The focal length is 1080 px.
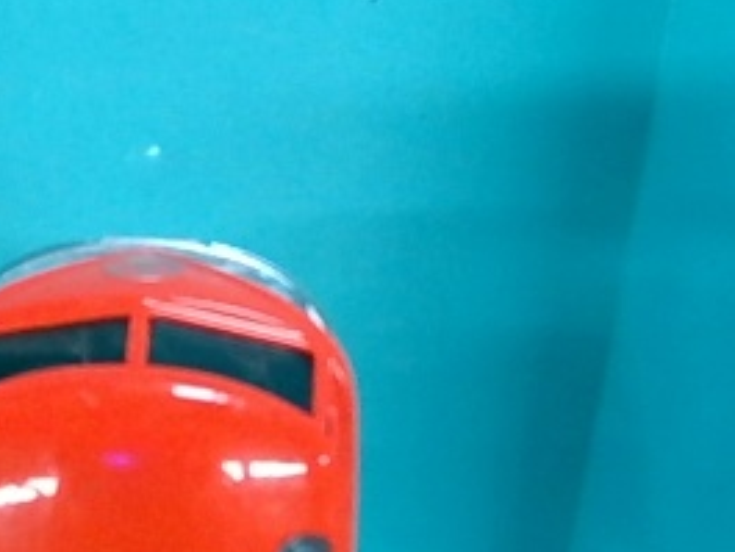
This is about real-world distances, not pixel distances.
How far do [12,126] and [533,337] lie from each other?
0.402 ft

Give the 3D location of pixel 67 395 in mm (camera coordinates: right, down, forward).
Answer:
(-28, 11, 96)

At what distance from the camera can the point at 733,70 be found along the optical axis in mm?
217

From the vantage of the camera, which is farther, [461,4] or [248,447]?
[461,4]

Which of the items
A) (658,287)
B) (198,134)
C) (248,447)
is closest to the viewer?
(248,447)

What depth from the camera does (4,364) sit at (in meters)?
0.099

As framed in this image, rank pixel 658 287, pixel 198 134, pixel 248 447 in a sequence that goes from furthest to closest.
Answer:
pixel 658 287 > pixel 198 134 > pixel 248 447

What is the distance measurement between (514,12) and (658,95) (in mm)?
37

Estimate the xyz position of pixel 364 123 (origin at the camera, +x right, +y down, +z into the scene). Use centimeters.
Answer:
(-0.1, -3.1, 22.4)

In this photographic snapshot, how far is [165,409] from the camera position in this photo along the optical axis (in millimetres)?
98

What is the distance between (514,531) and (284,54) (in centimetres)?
12.6

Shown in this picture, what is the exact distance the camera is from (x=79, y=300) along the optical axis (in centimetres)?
10.4

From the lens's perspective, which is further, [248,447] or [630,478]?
[630,478]

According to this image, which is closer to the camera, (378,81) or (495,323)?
(378,81)

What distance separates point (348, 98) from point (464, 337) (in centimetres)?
6.0

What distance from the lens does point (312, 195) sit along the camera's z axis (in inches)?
8.90

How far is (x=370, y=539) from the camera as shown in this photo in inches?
10.00

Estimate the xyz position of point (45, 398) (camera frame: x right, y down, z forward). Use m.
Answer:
(-0.030, 0.011, 0.096)

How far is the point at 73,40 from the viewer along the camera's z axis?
0.670 ft

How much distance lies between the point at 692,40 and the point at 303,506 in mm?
160

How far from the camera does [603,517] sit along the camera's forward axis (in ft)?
0.836

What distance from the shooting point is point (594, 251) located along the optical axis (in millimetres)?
245
